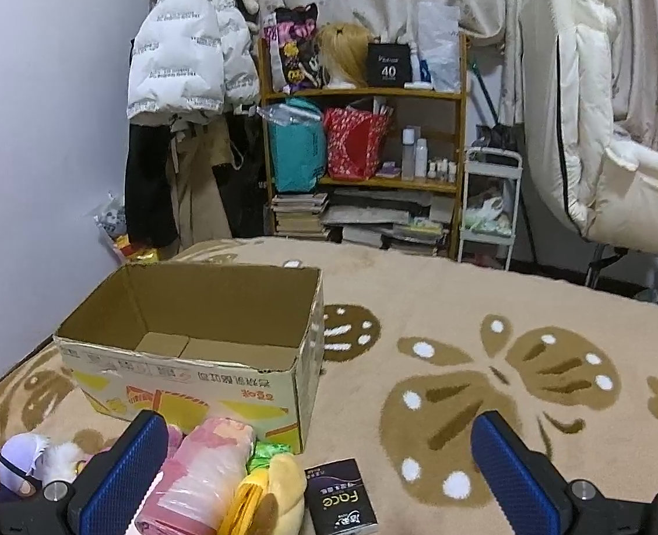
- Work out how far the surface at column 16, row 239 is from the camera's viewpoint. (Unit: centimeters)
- Approximately 85.8cm.
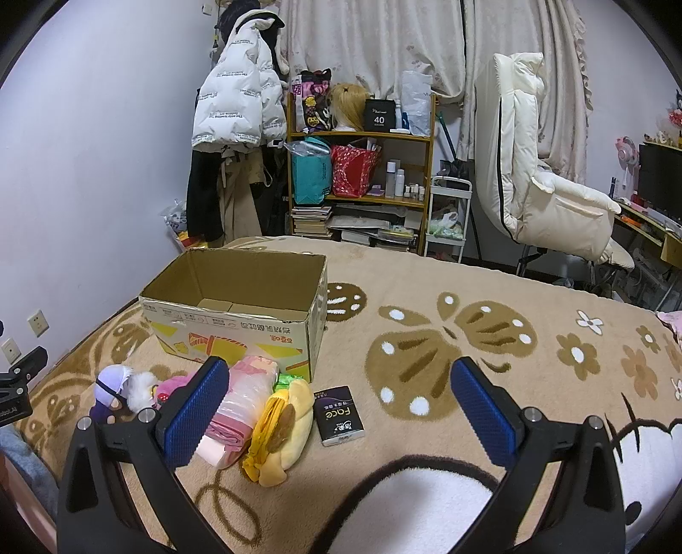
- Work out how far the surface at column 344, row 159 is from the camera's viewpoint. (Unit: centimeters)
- Approximately 114.3cm.
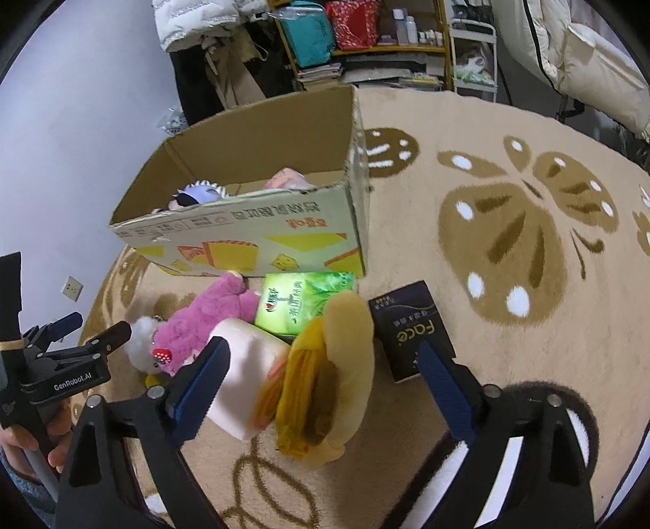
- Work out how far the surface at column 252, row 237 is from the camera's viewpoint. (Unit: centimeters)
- Approximately 17.5cm.
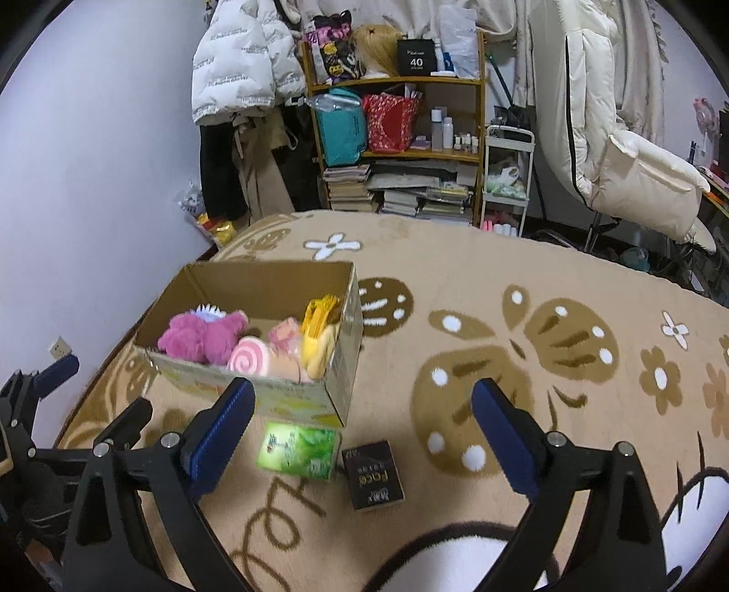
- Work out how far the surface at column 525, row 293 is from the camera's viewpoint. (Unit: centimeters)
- Approximately 38.7cm.
